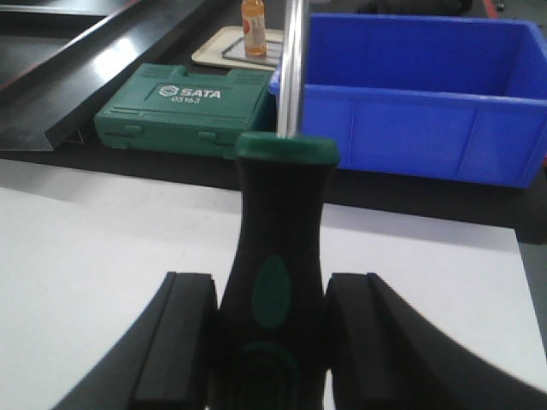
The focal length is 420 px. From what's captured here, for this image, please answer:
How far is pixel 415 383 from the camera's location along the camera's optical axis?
75mm

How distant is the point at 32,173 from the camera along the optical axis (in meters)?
0.92

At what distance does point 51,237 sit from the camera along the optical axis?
768 millimetres

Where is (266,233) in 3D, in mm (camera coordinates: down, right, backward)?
(10, -1, -100)

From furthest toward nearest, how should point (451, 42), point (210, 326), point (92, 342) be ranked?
1. point (451, 42)
2. point (92, 342)
3. point (210, 326)

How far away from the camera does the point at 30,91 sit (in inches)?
42.73

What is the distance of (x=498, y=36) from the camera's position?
0.88m

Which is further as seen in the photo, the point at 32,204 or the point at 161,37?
the point at 161,37

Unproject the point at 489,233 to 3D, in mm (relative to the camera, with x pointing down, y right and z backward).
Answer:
(72, 369, -721)

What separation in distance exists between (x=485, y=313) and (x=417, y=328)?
607 millimetres

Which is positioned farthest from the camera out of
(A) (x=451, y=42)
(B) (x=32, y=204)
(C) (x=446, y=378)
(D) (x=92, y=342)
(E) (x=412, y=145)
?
(A) (x=451, y=42)

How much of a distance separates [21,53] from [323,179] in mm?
1826

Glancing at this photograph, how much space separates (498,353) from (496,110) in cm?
35.5

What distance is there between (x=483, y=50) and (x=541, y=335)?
59.2 centimetres

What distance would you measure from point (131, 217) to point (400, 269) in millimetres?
491

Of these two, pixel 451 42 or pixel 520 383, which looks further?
pixel 451 42

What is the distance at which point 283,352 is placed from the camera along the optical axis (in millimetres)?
98

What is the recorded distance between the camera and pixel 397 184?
78.1 centimetres

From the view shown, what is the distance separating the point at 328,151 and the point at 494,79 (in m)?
0.99

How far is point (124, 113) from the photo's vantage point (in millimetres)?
865

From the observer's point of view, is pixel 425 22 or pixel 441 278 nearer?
pixel 441 278

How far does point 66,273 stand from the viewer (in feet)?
2.30

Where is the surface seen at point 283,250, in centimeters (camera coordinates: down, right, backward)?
(1.4, 0.3, -10.0)
